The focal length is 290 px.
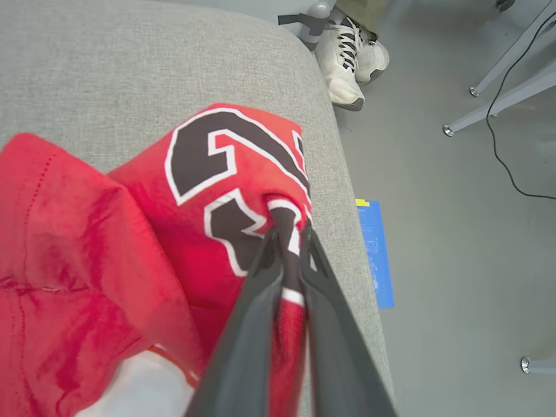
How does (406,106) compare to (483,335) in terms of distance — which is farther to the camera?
(406,106)

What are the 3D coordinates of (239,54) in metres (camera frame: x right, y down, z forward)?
(-0.039, -0.156, 0.286)

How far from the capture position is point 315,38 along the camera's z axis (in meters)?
0.60

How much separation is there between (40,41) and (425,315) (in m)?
0.86

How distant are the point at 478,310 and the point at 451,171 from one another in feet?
1.38

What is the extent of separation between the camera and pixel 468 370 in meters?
0.71

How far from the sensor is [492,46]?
1.15 meters

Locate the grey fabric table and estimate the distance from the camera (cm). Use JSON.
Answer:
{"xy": [84, 58], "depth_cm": 22.9}

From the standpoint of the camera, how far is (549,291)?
84.7cm

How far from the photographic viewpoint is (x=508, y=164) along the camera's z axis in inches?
37.22

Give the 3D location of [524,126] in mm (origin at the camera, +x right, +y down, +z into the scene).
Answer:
(898, -299, 1001)

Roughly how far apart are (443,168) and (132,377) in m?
0.96

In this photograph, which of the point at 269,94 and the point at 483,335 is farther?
the point at 483,335

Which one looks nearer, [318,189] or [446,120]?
[318,189]

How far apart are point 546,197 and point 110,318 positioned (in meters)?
1.28

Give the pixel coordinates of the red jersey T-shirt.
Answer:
(84, 231)

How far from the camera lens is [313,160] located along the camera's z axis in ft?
0.88

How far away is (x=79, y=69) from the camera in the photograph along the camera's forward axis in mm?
224

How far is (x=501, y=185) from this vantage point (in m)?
0.93
